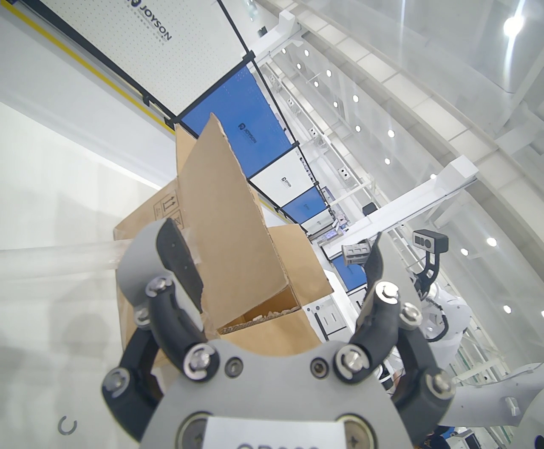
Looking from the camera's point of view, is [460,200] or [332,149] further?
[332,149]

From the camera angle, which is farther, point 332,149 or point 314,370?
point 332,149

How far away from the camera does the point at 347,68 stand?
5.836 meters

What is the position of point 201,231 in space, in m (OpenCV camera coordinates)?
(-0.085, 0.008, 0.231)

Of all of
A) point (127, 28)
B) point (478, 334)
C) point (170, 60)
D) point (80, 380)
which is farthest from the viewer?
point (478, 334)

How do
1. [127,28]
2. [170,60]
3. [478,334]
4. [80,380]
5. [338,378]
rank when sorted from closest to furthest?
1. [338,378]
2. [80,380]
3. [127,28]
4. [170,60]
5. [478,334]

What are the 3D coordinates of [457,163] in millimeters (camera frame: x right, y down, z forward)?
(3736, -1251, 3973)

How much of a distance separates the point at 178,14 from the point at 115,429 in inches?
94.32

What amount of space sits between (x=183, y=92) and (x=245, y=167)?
130.8cm

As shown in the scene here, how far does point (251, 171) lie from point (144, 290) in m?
3.321

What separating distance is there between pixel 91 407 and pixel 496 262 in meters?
7.123

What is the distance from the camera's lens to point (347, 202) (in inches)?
271.46

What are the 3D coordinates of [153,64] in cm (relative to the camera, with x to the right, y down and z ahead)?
(-110.7, -143.3, 172.2)

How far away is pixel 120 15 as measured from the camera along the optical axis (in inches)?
53.79

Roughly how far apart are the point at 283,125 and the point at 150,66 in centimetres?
165.0

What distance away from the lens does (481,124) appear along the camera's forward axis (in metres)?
3.905

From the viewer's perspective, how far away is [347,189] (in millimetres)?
6847

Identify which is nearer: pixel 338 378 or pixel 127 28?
pixel 338 378

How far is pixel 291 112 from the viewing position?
6819mm

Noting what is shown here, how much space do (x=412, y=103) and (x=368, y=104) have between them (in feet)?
4.639

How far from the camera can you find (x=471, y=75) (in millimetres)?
3537

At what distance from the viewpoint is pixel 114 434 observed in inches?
8.05

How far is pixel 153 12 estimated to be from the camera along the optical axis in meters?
1.430
